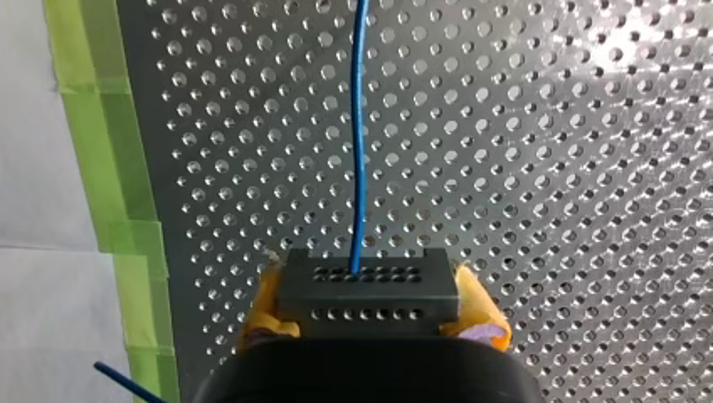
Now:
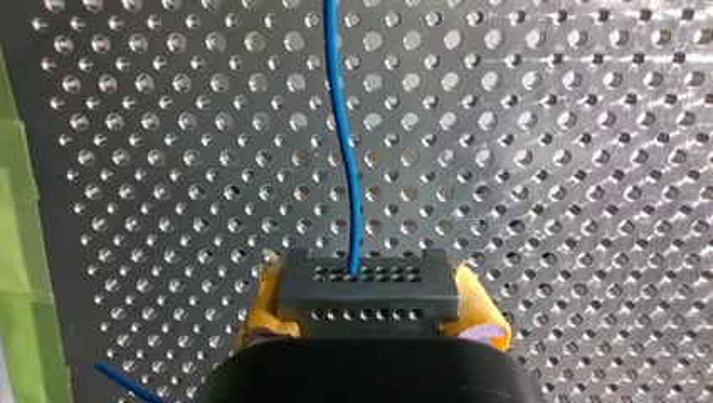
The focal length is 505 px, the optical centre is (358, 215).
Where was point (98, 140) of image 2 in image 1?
[216, 233]
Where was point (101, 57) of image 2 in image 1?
[222, 175]
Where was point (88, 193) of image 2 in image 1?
[206, 272]
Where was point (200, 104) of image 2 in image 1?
[293, 205]
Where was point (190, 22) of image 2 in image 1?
[288, 149]
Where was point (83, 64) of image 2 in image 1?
[207, 180]
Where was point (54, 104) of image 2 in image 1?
[185, 209]
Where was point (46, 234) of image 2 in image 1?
[173, 303]
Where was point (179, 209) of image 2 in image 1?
hidden
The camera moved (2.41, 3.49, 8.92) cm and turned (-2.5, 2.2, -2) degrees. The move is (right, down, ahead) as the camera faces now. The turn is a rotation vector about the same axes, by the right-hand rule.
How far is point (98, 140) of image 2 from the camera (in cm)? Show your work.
In image 1: (216, 233)
Lens distortion: small
Corrected for the turn = (216, 233) rotated by (2.5, -2.2, 2) degrees = (195, 206)
Parallax in x = 195 − 98 = 97 px
Pixels from centre = 195 − 358 = -163 px
Depth = (focal length × move right − pixels from centre × move ahead) ÷ parallax = (505 × 2.41 − (-163) × 8.92) ÷ 97 = (1217.05 − (-1453.96)) ÷ 97 = 2671.01 ÷ 97 = 27.5 cm
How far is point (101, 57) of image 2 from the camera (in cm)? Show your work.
In image 1: (222, 175)
Lens distortion: small
Corrected for the turn = (222, 175) rotated by (2.5, -2.2, 2) degrees = (202, 147)
Parallax in x = 202 − 101 = 101 px
Pixels from centre = 202 − 358 = -156 px
Depth = (focal length × move right − pixels from centre × move ahead) ÷ parallax = (505 × 2.41 − (-156) × 8.92) ÷ 101 = (1217.05 − (-1391.52)) ÷ 101 = 2608.57 ÷ 101 = 25.8 cm
